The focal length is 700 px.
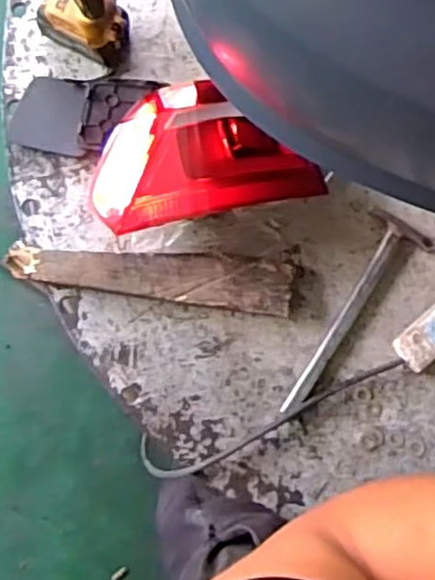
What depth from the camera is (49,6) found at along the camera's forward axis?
90.3cm

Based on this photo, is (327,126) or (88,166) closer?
(327,126)

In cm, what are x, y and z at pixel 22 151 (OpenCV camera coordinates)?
(-27.0, -19.2, 96.3)

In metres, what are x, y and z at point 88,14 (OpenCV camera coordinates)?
(-0.168, -0.357, 0.890)

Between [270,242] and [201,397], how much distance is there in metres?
0.231

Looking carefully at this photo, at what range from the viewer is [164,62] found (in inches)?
38.78

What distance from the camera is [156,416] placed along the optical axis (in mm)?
945

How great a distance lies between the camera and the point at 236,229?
3.151ft

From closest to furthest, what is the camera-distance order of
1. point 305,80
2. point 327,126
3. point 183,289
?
point 305,80
point 327,126
point 183,289

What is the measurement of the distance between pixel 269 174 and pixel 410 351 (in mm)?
298

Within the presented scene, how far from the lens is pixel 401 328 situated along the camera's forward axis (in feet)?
3.151

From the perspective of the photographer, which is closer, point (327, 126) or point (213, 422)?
point (327, 126)

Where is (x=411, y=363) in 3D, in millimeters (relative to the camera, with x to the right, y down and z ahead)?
(256, 96, 928)

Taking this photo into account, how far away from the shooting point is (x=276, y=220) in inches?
38.10

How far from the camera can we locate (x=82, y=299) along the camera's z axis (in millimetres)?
947

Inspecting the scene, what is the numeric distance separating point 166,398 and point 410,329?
33.8 centimetres

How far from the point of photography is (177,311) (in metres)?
0.951

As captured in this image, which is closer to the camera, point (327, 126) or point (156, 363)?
point (327, 126)

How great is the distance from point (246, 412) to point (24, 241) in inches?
14.78

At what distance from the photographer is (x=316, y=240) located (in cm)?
97.7

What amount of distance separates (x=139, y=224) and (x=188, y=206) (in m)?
0.073

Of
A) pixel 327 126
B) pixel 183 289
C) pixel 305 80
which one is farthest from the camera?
pixel 183 289

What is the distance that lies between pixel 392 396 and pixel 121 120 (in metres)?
0.521
